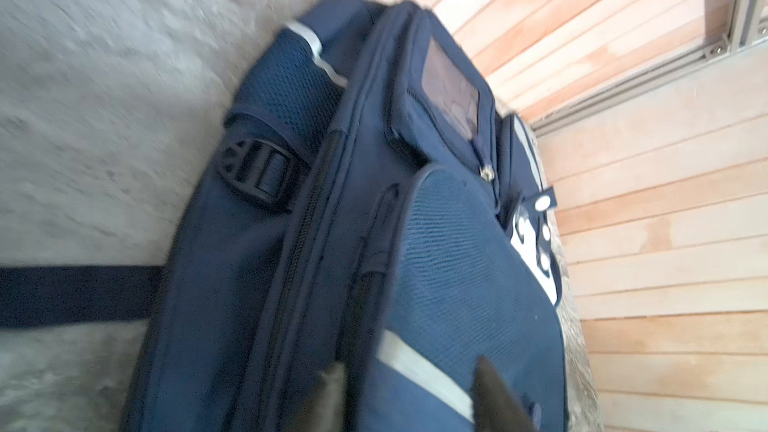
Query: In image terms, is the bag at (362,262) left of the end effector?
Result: Yes
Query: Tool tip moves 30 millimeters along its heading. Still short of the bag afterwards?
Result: Yes
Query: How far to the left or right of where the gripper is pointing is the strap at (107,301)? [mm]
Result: Left: 139 millimeters
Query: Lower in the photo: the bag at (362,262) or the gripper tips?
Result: The gripper tips
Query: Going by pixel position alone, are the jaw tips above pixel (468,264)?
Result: No
